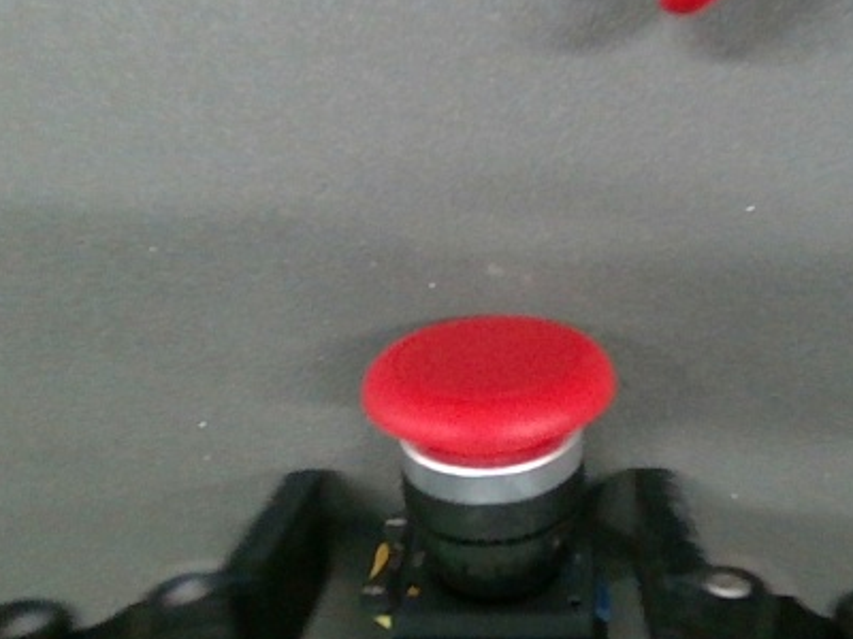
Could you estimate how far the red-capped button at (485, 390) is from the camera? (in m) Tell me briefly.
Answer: Seen from the camera, the red-capped button at (485, 390) lies at a depth of 0.124 m.
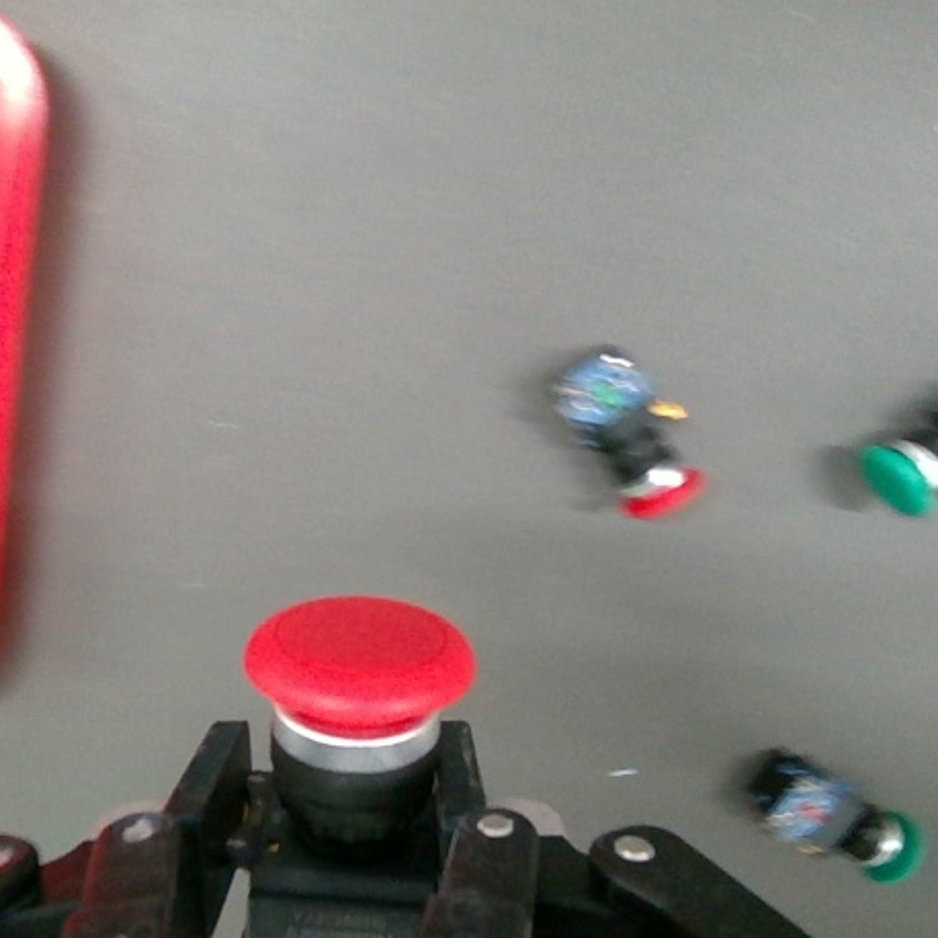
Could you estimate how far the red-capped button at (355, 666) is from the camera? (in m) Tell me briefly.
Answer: Seen from the camera, the red-capped button at (355, 666) lies at a depth of 0.131 m.
